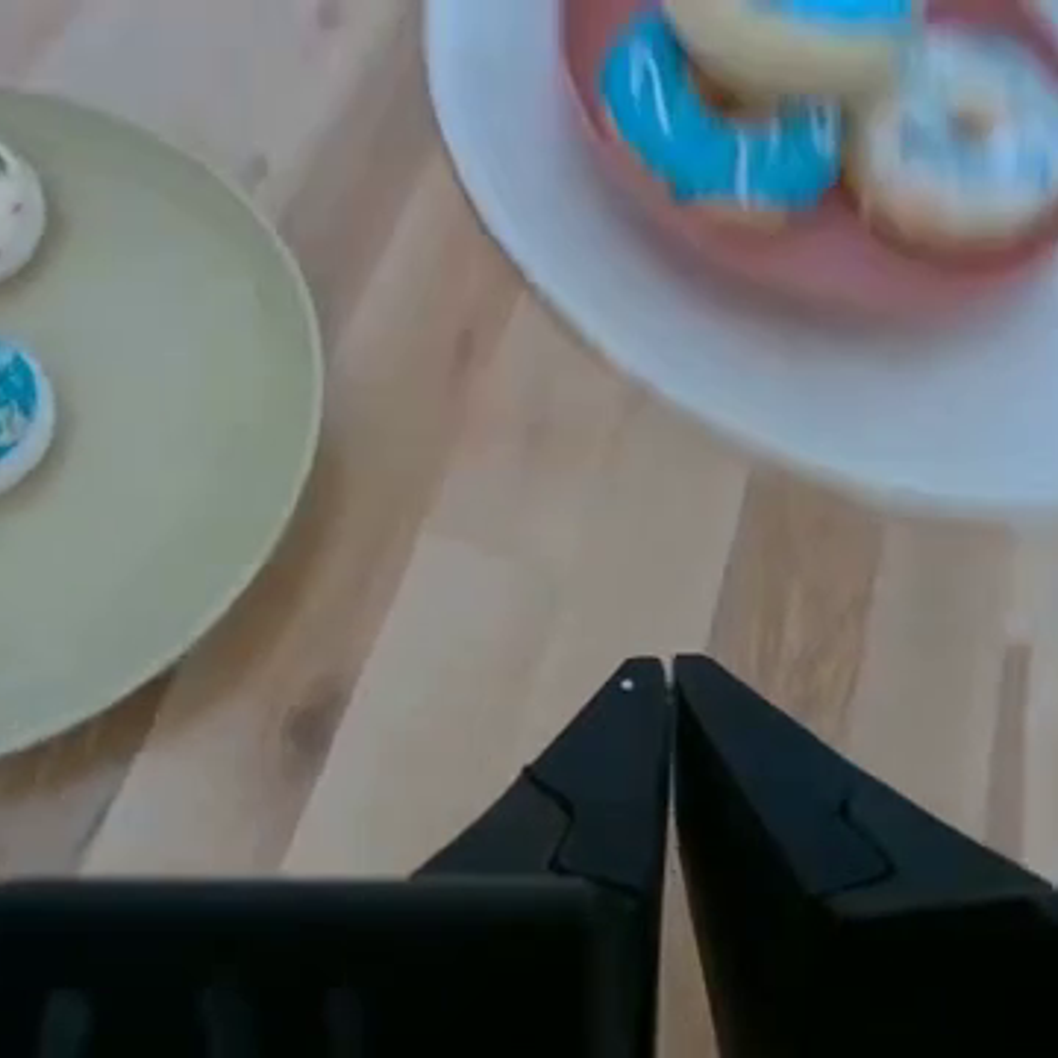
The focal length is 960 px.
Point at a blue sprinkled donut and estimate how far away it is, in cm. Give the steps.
Pixel: (753, 171)
Opposite edges: (601, 74), (827, 187)
Size in pixels = √((827 - 601)² + (187 - 74)²) = 253 px
Actual size ≈ 8.2 cm
Distance from the camera = focal length · actual size / size in pixels = 960 · 8.2 / 253 = 31.1 cm
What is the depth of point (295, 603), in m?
0.255
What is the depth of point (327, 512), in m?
0.267
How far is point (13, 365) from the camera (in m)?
0.244
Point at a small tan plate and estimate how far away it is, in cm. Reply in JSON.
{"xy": [83, 574], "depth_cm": 24.1}
